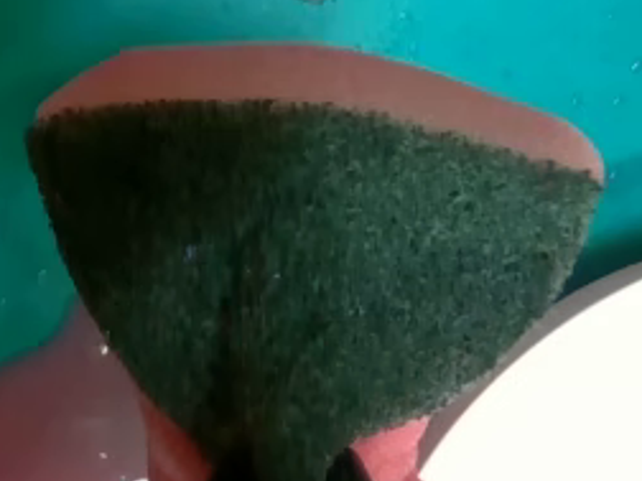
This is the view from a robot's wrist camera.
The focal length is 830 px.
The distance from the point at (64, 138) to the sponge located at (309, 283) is 2.7 cm.
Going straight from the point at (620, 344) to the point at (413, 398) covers 14.6 cm.
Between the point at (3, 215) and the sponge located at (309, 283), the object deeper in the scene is the point at (3, 215).
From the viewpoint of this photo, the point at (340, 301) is 8.1 cm away.
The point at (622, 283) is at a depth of 20.5 cm.
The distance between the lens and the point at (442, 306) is 8.3 cm.
